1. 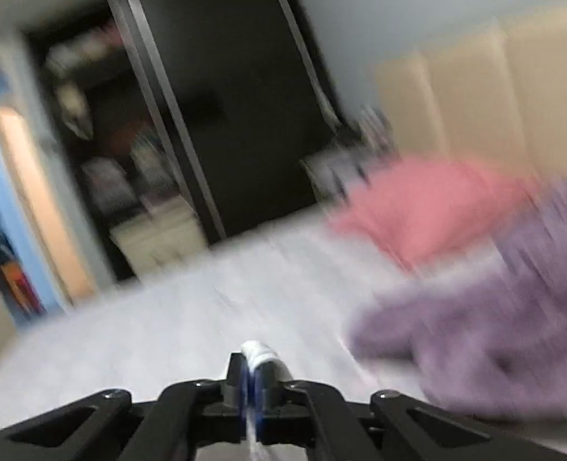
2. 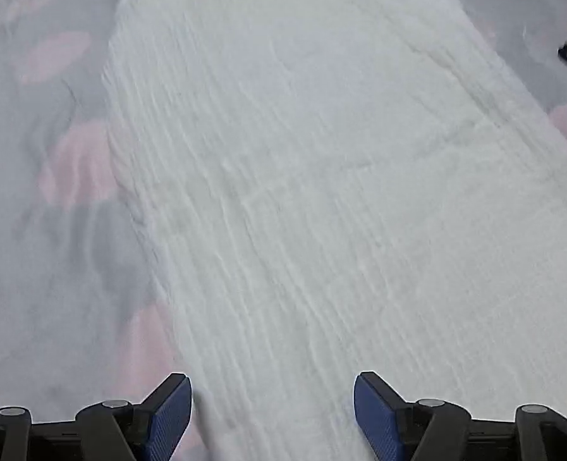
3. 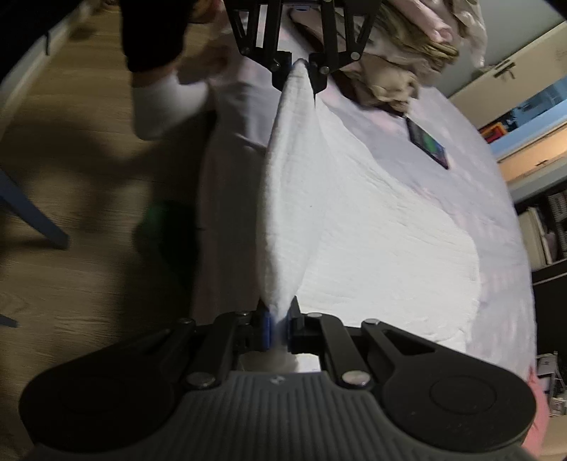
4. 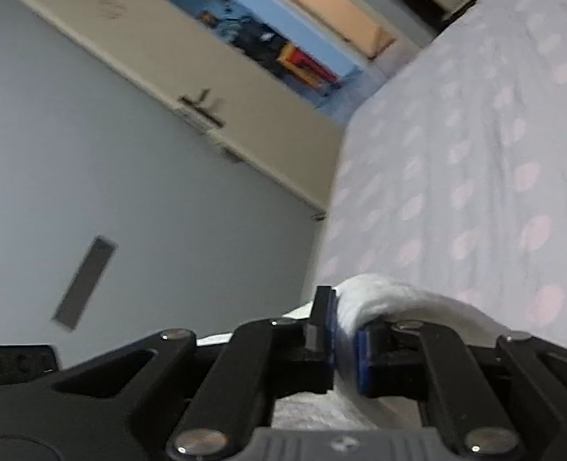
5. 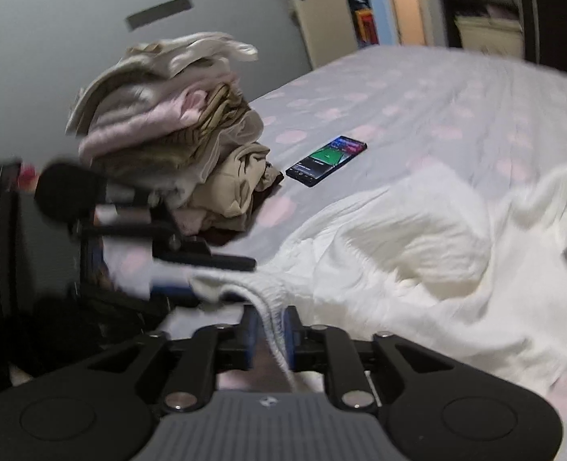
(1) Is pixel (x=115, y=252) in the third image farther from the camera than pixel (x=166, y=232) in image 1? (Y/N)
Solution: N.
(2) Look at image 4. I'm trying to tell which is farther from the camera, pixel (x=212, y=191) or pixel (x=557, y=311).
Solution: Pixel (x=212, y=191).
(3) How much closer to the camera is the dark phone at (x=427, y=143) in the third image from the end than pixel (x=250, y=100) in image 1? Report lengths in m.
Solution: 2.09 m.
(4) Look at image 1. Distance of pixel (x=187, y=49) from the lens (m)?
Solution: 2.47 m.
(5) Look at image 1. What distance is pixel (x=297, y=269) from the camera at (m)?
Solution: 1.26 m.
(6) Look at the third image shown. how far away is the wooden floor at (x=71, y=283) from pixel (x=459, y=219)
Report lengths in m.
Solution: 0.93 m.
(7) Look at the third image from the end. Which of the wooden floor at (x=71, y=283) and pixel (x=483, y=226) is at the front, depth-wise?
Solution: The wooden floor at (x=71, y=283).
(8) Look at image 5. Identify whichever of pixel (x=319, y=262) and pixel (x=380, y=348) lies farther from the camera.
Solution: Pixel (x=319, y=262).
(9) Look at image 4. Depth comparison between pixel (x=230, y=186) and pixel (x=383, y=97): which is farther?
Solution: Pixel (x=230, y=186).
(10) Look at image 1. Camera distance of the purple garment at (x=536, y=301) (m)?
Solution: 0.47 m.
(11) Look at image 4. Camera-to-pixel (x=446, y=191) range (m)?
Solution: 1.12 m.
